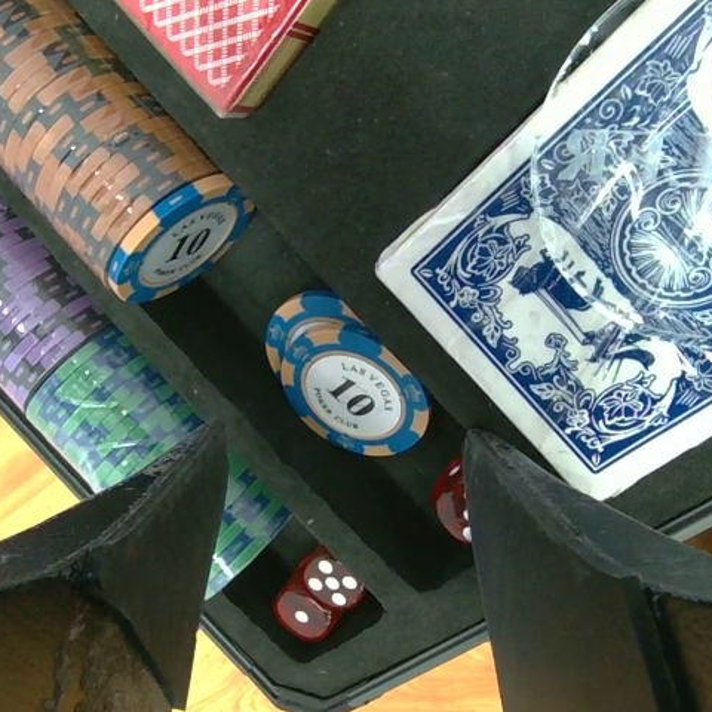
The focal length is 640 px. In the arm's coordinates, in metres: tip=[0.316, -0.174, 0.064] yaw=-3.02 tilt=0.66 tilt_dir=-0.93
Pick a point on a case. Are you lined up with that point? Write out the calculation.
Case: at (417, 80)
Where the gripper would land if lowered vertically: (363, 418)
Offset right in the picture ≈ 0.014 m
Offset up in the picture ≈ 0.076 m
Picture right, in the arm's axes = (cos(yaw), sin(yaw)) = (cos(-3.02), sin(-3.02)) = (-0.993, -0.121)
Picture up, in the arm's axes = (-sin(yaw), cos(yaw)) = (0.121, -0.993)
Move = offset right × picture right + offset up × picture up = 0.014 × (-0.993, -0.121) + 0.076 × (0.121, -0.993) = (-0.005, -0.077) m
Target = tip + move = (0.316, -0.174) + (-0.005, -0.077) = (0.311, -0.251) m
Distance to move = √((-0.005)² + (-0.077)²) = 0.077 m
Lined up (within 0.02 m)? 0.077 ≥ 0.02, so no
